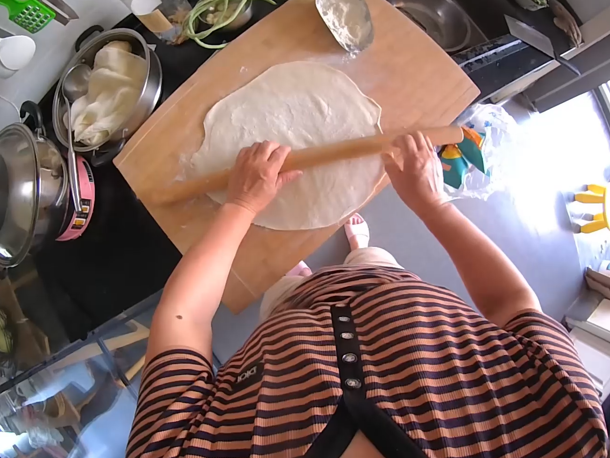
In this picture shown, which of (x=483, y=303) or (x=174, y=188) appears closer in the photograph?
(x=483, y=303)

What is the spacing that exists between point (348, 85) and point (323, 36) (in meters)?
0.126

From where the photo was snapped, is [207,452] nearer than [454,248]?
Yes

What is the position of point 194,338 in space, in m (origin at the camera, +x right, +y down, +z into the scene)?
(-0.120, 0.122, 0.288)

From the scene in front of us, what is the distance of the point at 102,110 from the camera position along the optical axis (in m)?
0.426

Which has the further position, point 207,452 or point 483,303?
point 483,303

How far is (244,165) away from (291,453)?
370 millimetres

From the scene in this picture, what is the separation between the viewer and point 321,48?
0.476 metres

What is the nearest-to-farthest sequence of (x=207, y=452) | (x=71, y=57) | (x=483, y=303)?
(x=207, y=452), (x=483, y=303), (x=71, y=57)

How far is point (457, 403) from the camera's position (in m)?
0.153

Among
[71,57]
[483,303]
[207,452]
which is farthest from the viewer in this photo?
[71,57]

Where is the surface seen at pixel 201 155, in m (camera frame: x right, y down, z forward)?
(-0.180, -0.130, 0.475)

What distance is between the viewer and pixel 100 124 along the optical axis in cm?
42.2

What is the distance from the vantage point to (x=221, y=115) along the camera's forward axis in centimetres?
46.8

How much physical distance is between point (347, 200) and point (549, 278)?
142.5cm

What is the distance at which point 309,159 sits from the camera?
17.20 inches

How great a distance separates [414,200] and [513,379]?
272 mm

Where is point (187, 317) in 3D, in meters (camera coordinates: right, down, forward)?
(-0.132, 0.101, 0.300)

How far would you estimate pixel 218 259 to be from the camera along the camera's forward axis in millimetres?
366

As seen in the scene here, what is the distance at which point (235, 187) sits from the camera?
0.419m

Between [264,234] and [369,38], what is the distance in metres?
0.407

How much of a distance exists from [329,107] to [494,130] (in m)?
0.418

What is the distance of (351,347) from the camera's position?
0.780 feet
